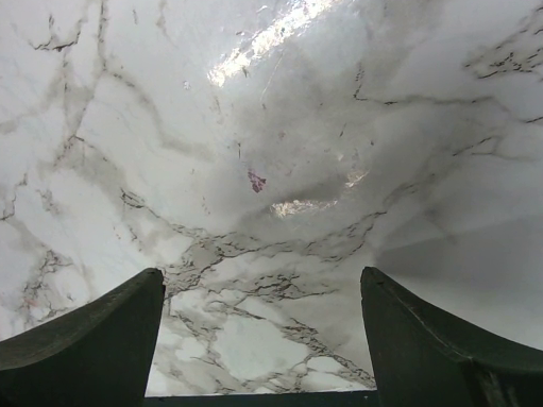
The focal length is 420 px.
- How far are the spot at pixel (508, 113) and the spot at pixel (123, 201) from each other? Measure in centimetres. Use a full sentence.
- In the real scene, the spot at pixel (508, 113) and the spot at pixel (123, 201) are separated by 16.0 cm, point to point.
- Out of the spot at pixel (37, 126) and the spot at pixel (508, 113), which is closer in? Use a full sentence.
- Comparing the spot at pixel (37, 126) with the spot at pixel (508, 113), the nearer to the camera is the spot at pixel (508, 113).
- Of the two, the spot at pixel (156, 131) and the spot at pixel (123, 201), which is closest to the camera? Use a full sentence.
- Of the spot at pixel (123, 201) and the spot at pixel (156, 131), the one nearer the lens is the spot at pixel (156, 131).
